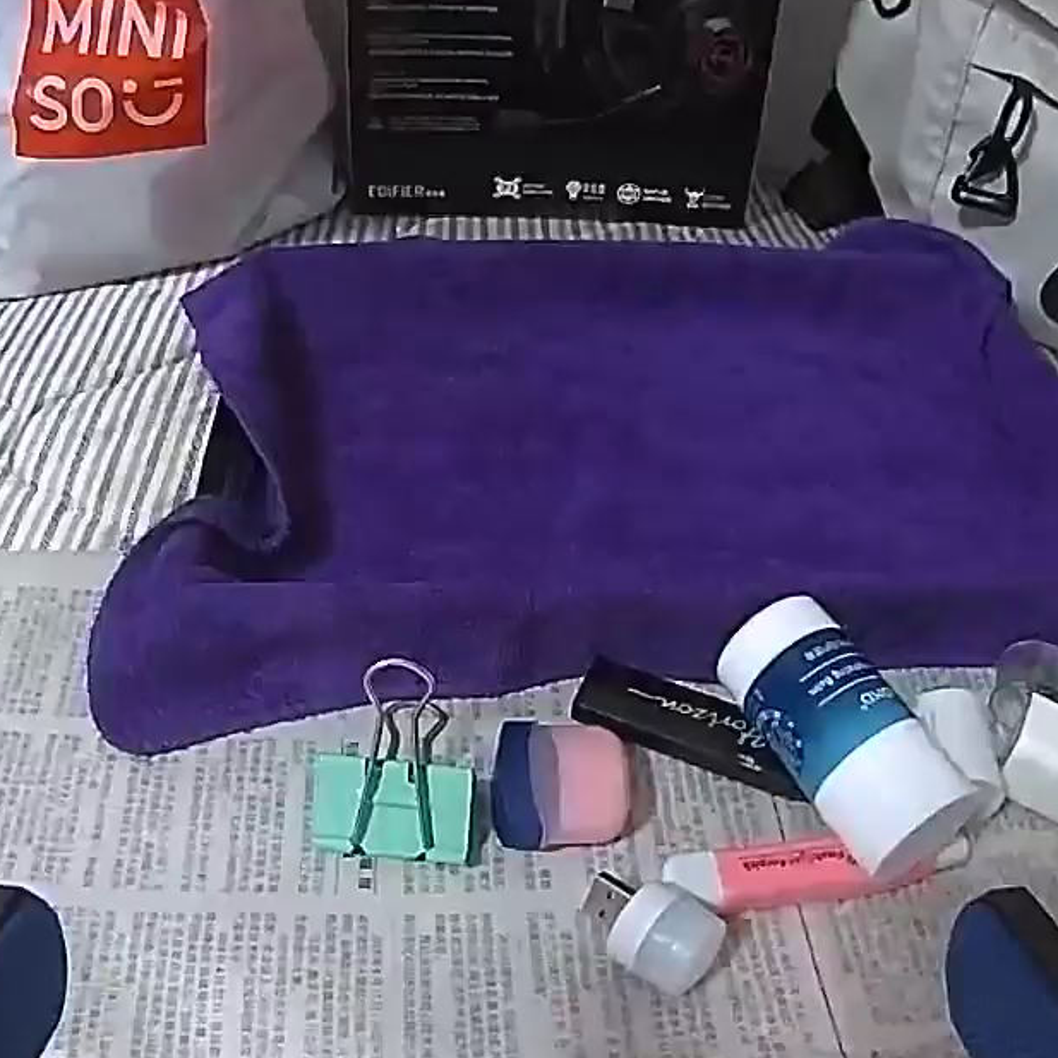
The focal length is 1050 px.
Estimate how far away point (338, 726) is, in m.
0.31
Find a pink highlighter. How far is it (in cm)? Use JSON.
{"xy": [815, 870], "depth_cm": 26.5}
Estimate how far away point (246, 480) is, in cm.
33.8
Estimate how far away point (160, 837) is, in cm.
27.8
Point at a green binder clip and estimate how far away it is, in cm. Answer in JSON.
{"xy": [367, 808], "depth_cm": 27.4}
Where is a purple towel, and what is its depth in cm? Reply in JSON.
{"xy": [529, 460], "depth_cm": 38.6}
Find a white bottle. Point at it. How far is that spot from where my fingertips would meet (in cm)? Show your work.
Where the fingertips would meet: at (509, 869), depth ≈ 13.1 cm
White bottle: at (815, 700), depth ≈ 26.3 cm
Ahead = object depth - fingertip depth = 26.3 - 13.1 = 13.2 cm
Right of the fingertips ≈ 7.9 cm
Down from the fingertips ≈ -0.8 cm
Total distance = √(ahead² + right² + down²) = √(13.2² + 7.9² + (-0.8)²) = 15.4 cm
